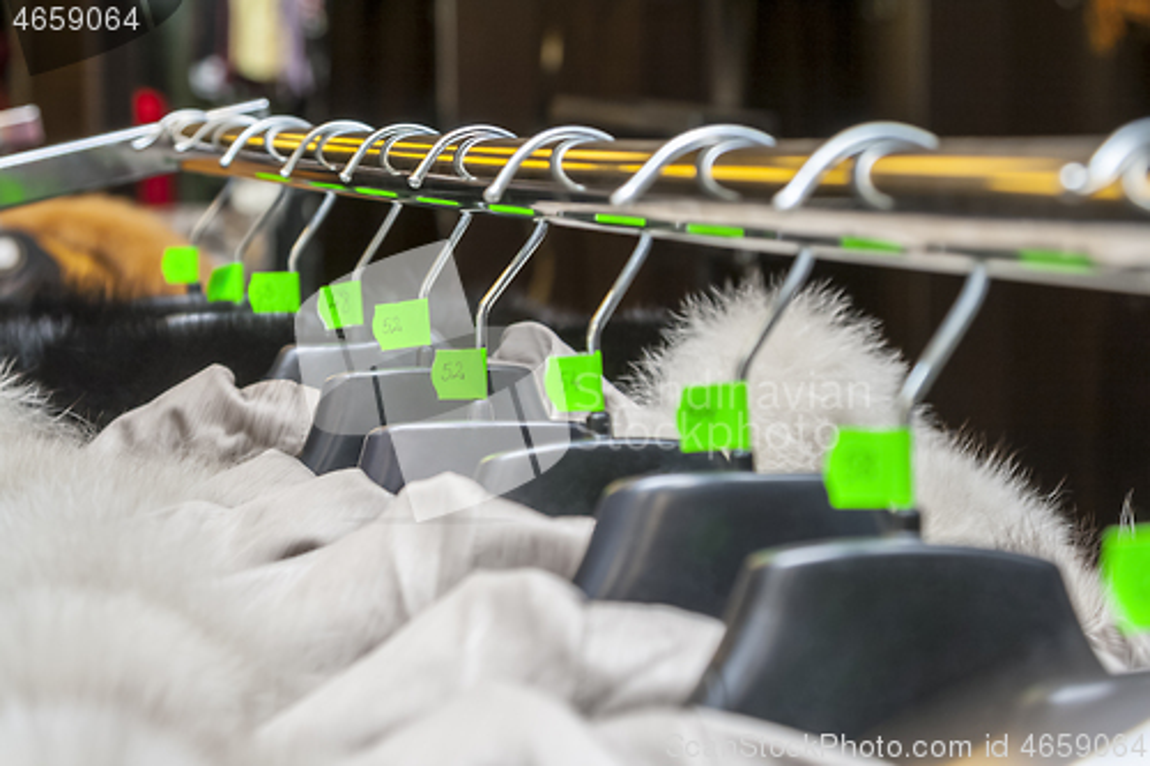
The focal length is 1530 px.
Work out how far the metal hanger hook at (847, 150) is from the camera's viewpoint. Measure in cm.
44.6 centimetres.
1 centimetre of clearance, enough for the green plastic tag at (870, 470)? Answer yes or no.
No.
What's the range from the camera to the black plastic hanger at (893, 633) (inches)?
That's 18.4 inches.
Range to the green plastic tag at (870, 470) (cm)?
The green plastic tag at (870, 470) sits about 48.0 centimetres away.
